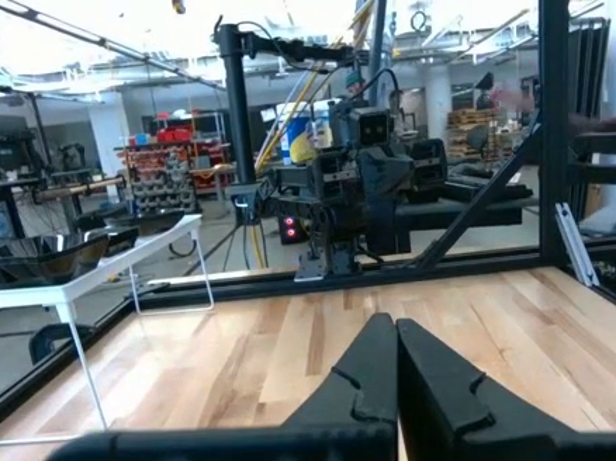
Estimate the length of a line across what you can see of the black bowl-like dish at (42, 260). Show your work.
Real span ≈ 4.4 cm
Edge pixels: (33, 238), (37, 286)
Apparent span = √((37 - 33)² + (286 - 238)²) = 48 px
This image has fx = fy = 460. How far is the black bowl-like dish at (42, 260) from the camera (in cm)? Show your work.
Depth = focal length · real span / apparent span = 460 · 4.4 / 48 = 42.2 cm
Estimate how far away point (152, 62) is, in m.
3.91
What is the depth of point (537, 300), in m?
0.51
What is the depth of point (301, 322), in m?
0.53
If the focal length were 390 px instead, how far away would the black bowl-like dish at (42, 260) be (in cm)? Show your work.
Depth = focal length · real span / apparent span = 390 · 4.4 / 48 = 35.8 cm
